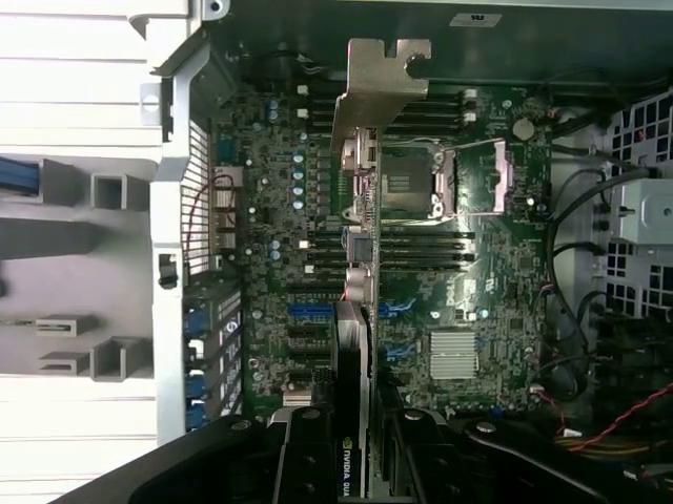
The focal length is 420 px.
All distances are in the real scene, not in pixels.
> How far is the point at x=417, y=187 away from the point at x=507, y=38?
~13 cm.
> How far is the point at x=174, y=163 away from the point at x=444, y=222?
~24 cm.
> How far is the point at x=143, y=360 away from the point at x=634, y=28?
~47 cm.
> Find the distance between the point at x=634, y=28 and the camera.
~27 cm.
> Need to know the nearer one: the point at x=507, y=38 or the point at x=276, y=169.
The point at x=507, y=38.
